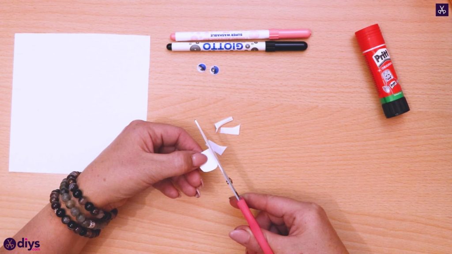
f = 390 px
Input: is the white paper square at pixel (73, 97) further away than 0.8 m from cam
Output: no
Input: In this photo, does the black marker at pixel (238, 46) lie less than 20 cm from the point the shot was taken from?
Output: no
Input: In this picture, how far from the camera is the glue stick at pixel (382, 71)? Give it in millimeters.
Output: about 381 mm
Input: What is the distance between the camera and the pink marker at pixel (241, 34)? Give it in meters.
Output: about 0.396 m
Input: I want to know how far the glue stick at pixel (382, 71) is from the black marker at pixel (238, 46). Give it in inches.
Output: about 5.6 in
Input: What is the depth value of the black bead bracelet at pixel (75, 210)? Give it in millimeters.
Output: about 356 mm
